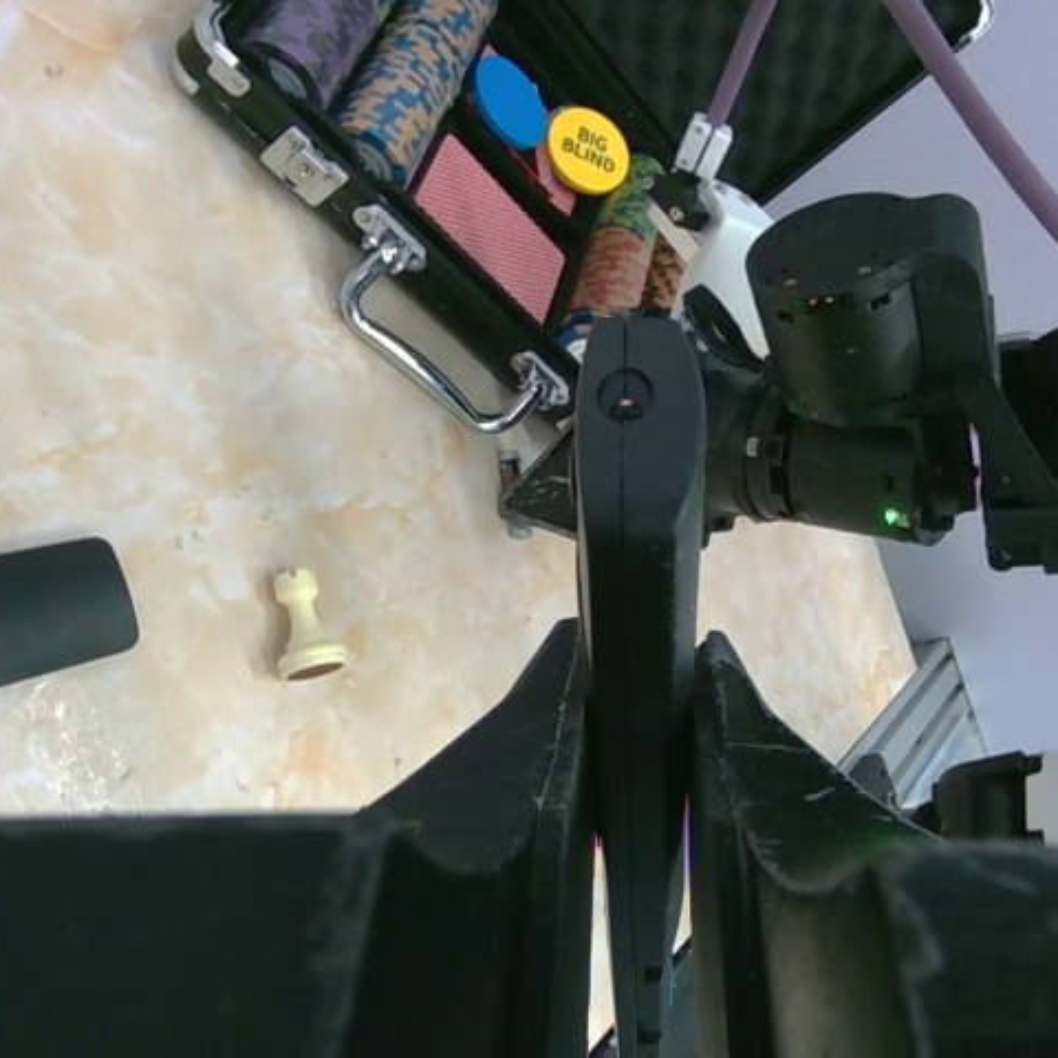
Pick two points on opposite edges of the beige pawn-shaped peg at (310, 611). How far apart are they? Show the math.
Real span ≈ 3.9 cm
Edges: (307, 570), (315, 678)
Span in the image = √((315 - 307)² + (678 - 570)²) = 108 px
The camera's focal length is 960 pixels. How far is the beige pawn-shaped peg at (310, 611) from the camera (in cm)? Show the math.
Depth = focal length · real span / span in the image = 960 · 3.9 / 108 = 34.7 cm
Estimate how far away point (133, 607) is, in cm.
30.6
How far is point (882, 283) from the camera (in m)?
0.274
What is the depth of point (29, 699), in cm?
28.1
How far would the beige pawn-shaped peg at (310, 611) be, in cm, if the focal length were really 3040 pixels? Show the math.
Depth = focal length · real span / span in the image = 3040 · 3.9 / 108 = 109.8 cm
